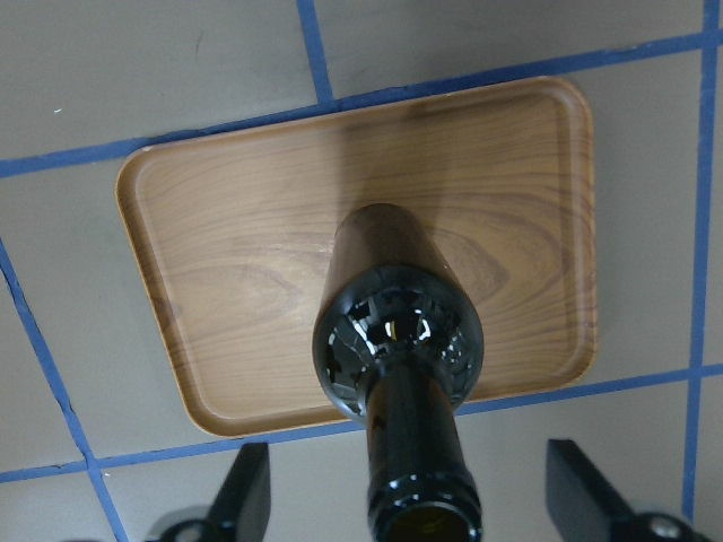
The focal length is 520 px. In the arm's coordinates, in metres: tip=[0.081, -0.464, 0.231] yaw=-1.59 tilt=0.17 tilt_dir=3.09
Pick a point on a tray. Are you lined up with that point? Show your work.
Tray: at (232, 215)
Where the gripper would land: (405, 460)
Error right in the image ≈ -0.104 m
Error up in the image ≈ 0.041 m
Image right, in the arm's axes = (cos(yaw), sin(yaw)) = (cos(-1.59), sin(-1.59)) = (-0.019, -1.000)
Image up, in the arm's axes = (-sin(yaw), cos(yaw)) = (1.000, -0.019)
Move = error right · image right + error up · image up = -0.104 · (-0.019, -1.000) + 0.041 · (1.000, -0.019) = (0.043, 0.103) m
Target = tip + move = (0.081, -0.464) + (0.043, 0.103) = (0.124, -0.361) m
Distance to move = √(0.043² + 0.103²) = 0.112 m
Lined up (within 0.02 m)? 0.112 ≥ 0.02, so no
